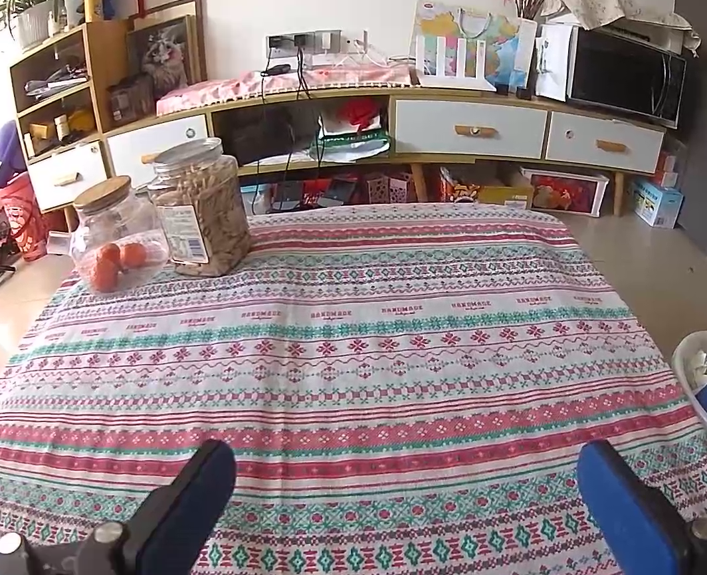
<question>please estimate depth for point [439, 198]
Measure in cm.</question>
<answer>131.0 centimeters</answer>
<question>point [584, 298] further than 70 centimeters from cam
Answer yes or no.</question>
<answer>No</answer>
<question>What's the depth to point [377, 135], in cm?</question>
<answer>116.0 centimeters</answer>
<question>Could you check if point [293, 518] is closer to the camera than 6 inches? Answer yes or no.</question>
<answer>No</answer>
